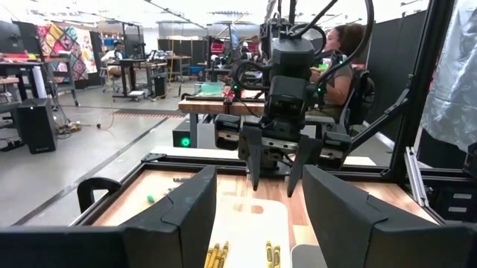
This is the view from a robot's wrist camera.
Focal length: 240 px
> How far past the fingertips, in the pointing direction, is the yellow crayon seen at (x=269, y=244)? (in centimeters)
25.0 cm
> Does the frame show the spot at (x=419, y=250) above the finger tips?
No
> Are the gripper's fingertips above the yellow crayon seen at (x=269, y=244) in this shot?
Yes
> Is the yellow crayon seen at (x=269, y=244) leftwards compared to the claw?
No
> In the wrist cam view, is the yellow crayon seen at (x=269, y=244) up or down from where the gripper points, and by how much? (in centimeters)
Down by 28.2 cm
